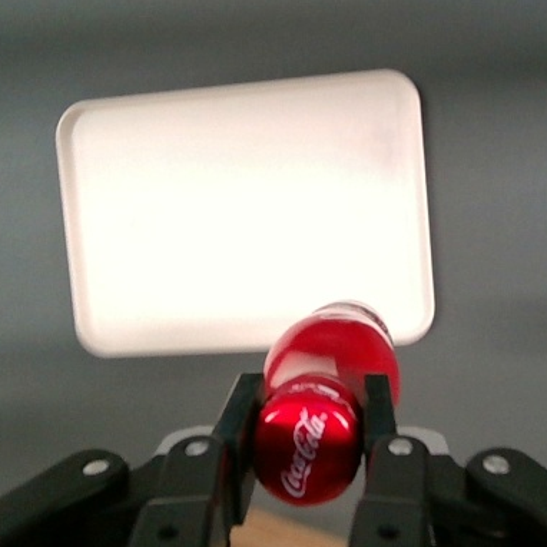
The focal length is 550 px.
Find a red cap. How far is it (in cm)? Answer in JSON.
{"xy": [310, 428], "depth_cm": 12.9}
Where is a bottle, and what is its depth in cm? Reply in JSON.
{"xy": [310, 394], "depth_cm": 13.2}
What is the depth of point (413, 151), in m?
0.545
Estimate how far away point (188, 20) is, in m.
0.561
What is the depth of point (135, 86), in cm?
57.2
